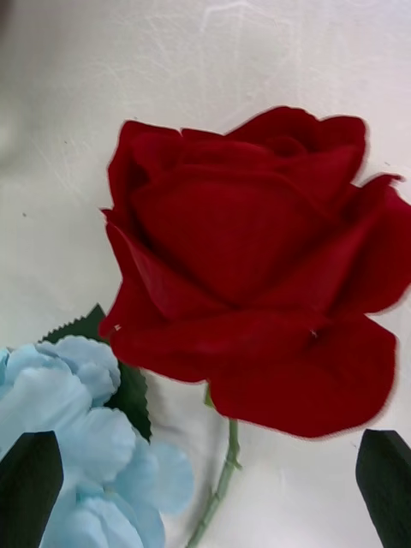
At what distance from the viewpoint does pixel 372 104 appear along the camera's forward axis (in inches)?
4.18

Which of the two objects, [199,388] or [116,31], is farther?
[199,388]

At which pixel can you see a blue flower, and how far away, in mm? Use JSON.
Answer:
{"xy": [95, 427], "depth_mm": 148}

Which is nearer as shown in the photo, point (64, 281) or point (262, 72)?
point (262, 72)

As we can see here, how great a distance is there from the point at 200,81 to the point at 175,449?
17.0 cm

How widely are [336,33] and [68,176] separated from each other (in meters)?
0.111

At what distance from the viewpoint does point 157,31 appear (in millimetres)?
115

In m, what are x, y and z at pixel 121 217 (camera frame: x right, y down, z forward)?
(-0.021, -0.015, 0.089)

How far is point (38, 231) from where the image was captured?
15.8cm

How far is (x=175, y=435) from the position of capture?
18.4cm

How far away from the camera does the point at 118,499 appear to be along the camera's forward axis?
0.137 metres

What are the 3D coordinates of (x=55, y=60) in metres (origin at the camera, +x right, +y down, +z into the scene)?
(-0.056, -0.082, 0.127)

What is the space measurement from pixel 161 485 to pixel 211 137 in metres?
0.156

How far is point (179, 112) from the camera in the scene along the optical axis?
122 millimetres

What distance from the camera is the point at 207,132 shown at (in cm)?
12.2

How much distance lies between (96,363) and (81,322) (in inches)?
0.88

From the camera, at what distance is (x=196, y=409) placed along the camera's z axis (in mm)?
172
